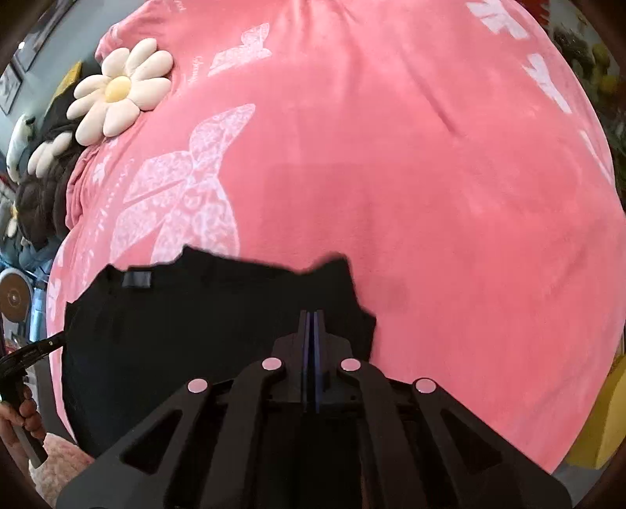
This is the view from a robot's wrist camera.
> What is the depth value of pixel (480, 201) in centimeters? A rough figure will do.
roughly 19cm
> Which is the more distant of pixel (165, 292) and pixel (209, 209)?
pixel (209, 209)
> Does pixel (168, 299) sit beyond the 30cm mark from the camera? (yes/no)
no
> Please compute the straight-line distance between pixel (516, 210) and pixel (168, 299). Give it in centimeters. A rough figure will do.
roughly 33cm
